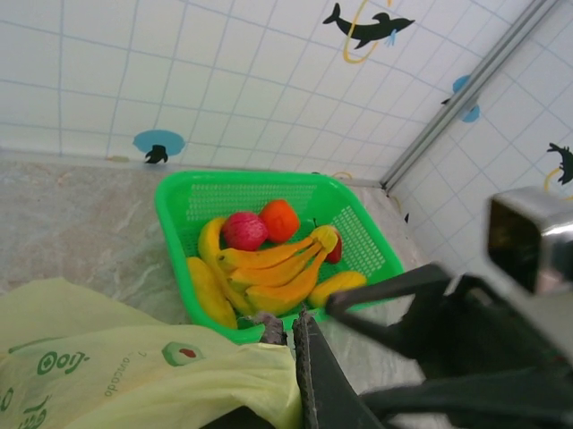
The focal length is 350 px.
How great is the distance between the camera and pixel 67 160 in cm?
56.9

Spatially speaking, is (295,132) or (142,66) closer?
(142,66)

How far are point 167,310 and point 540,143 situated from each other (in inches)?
30.02

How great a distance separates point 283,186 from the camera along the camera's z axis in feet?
2.015

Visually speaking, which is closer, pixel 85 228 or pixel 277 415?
pixel 277 415

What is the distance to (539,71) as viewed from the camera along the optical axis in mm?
702

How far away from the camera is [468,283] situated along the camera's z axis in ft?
0.704

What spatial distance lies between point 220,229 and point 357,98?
0.403m

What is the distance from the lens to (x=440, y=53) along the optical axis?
0.711m

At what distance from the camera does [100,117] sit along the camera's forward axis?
55.9 cm

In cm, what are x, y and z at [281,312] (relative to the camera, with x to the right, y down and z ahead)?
(-0.6, 13.7, 50.1)

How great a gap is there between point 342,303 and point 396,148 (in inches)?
30.95

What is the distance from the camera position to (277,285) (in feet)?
1.713

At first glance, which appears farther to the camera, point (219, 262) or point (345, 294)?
point (219, 262)

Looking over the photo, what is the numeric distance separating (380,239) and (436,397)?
49.9 centimetres

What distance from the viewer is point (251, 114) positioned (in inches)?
26.10

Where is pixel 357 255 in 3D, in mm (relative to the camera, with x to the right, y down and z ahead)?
(134, 72, 650)

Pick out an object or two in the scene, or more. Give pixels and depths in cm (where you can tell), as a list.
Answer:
- bag (135, 376)
- dark-red round fruit (243, 231): 53.5 cm
- basket (252, 177): 57.2 cm
